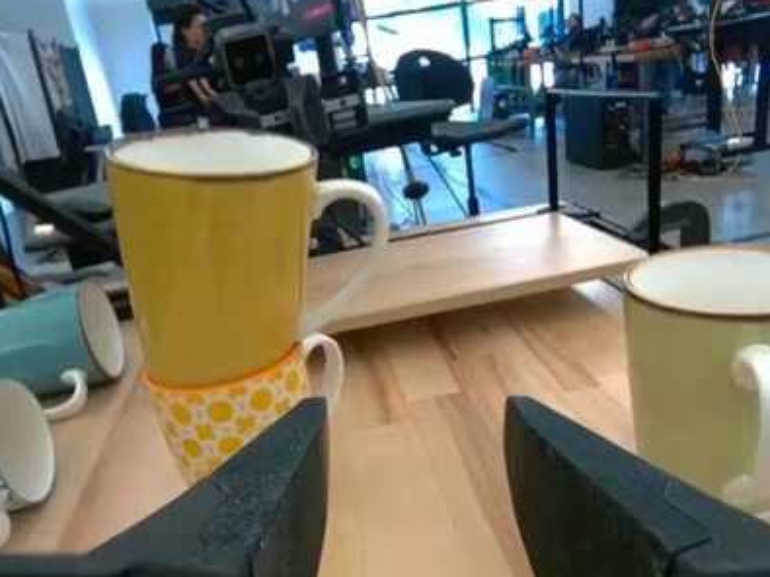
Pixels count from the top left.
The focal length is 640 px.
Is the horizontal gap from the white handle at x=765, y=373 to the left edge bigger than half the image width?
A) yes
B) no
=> A
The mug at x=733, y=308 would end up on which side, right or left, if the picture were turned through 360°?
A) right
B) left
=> A
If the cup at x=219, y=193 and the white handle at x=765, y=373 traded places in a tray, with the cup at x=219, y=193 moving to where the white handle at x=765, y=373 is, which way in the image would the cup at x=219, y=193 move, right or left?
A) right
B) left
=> A
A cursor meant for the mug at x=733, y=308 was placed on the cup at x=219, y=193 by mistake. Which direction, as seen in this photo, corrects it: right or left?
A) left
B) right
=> B
